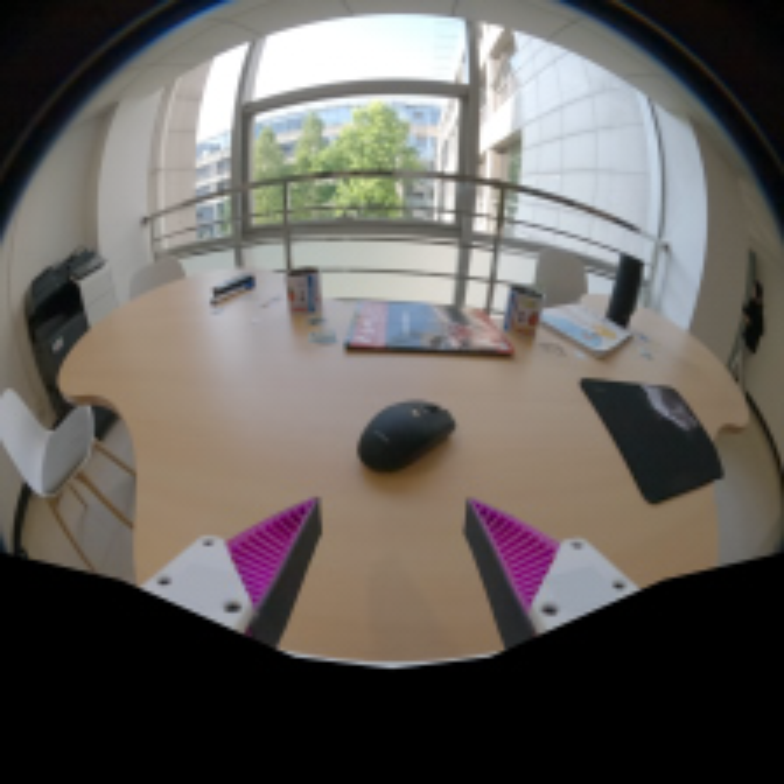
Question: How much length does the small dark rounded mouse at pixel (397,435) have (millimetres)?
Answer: 94

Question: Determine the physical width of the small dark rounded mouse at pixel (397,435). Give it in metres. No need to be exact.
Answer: 0.05

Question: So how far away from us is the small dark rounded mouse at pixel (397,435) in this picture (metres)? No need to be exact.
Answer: 0.29

